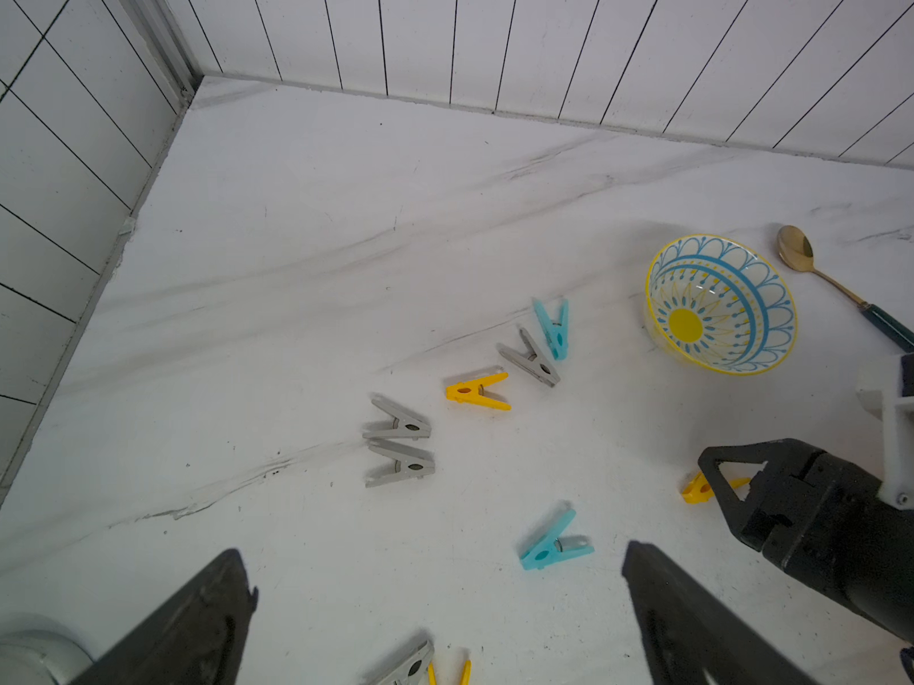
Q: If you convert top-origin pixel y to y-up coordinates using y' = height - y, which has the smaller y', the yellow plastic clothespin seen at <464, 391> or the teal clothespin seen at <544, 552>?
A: the teal clothespin
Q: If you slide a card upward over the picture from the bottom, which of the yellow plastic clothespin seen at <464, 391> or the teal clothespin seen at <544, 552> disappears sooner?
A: the teal clothespin
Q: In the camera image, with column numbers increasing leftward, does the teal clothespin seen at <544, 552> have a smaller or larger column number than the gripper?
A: smaller
